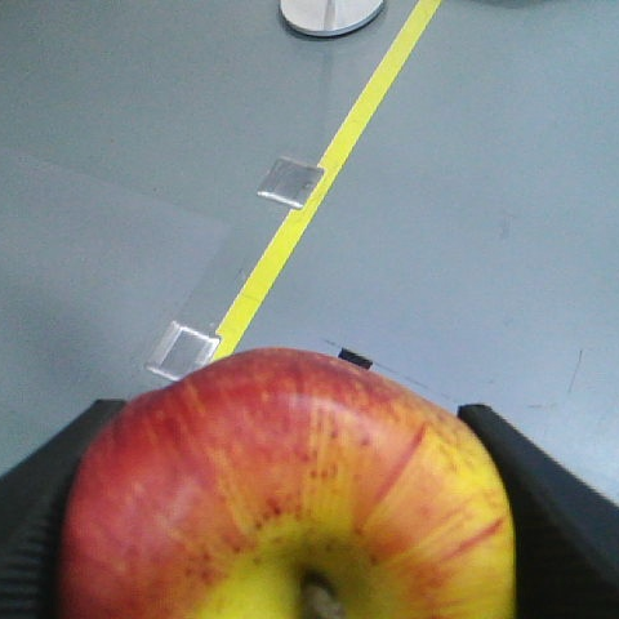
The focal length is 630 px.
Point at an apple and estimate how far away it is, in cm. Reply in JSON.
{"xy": [284, 484], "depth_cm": 9.0}
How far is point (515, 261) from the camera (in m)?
1.224
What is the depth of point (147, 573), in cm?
8.6
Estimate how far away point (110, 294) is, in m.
1.370
